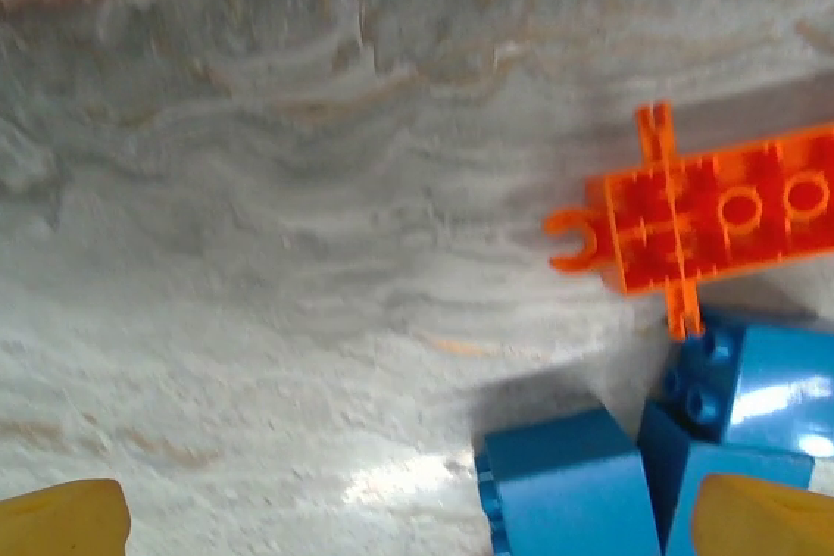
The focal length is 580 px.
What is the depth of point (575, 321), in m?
0.173
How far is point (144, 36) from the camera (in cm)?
16.6
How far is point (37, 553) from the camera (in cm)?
7.3
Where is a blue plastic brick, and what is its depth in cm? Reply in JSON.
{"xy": [562, 483], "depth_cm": 14.7}
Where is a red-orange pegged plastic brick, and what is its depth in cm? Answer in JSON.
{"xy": [674, 222], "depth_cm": 14.4}
